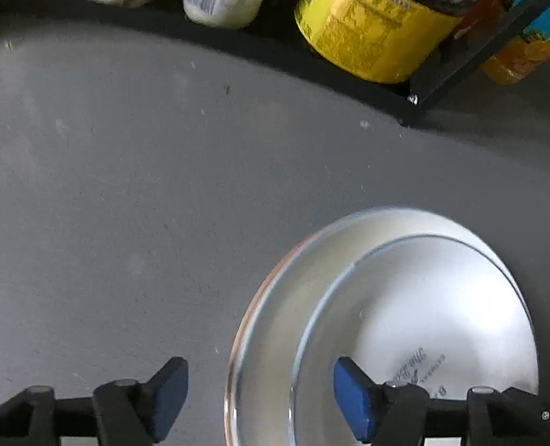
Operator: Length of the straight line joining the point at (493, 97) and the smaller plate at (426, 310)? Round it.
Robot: 28 centimeters
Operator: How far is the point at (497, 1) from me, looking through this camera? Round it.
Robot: 29 centimeters
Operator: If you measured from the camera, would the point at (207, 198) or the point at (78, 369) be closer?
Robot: the point at (78, 369)
